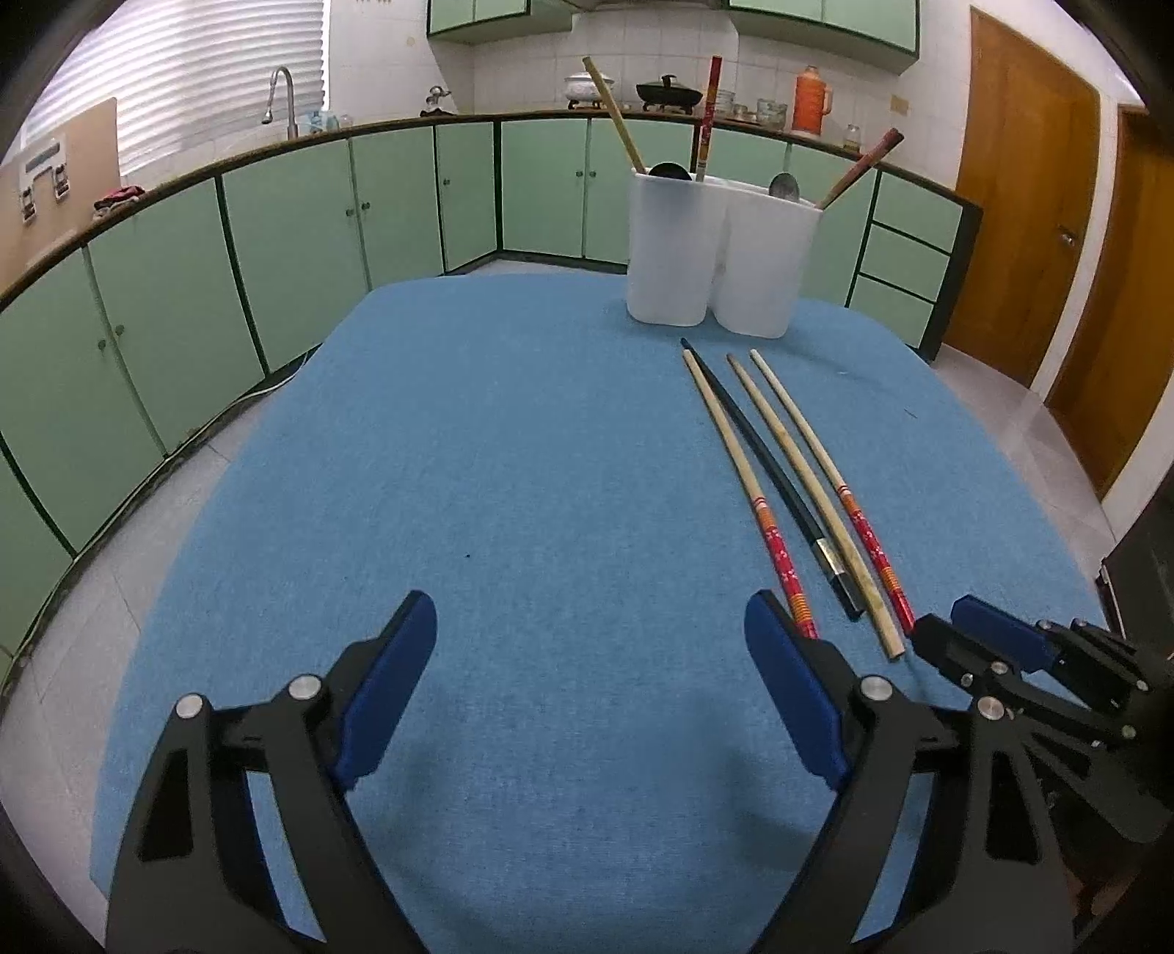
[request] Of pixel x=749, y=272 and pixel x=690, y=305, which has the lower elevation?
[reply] Pixel x=690, y=305
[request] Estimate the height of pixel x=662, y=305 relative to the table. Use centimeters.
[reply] 2 cm
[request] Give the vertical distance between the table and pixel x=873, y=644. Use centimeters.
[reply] 0 cm
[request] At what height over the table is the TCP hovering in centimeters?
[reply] 3 cm
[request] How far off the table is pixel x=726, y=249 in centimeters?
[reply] 7 cm
